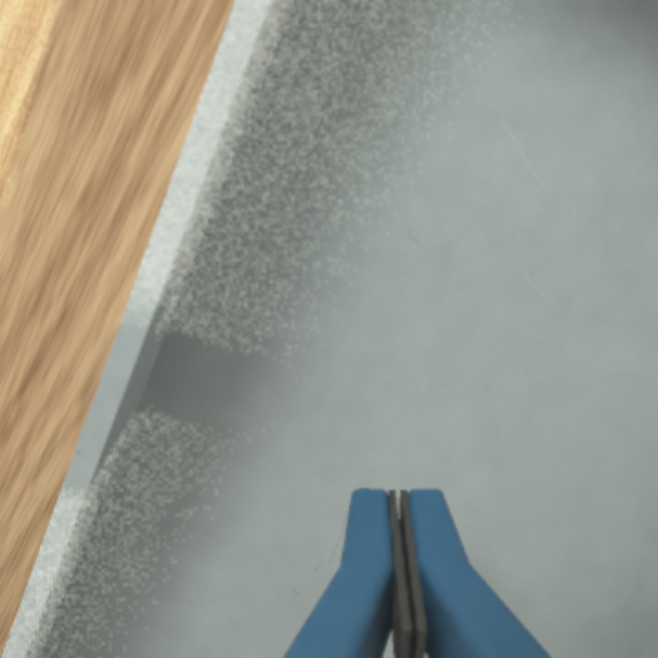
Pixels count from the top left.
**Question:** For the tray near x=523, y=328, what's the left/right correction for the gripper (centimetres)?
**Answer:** Right by 3.2 cm

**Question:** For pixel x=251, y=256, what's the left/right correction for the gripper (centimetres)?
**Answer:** Left by 3.1 cm

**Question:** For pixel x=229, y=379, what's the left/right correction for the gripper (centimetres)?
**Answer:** Left by 3.8 cm

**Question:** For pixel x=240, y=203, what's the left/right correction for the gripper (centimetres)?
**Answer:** Left by 3.3 cm

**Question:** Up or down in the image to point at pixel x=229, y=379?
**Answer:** Up

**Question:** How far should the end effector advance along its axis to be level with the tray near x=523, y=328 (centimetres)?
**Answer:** Approximately 3.4 cm

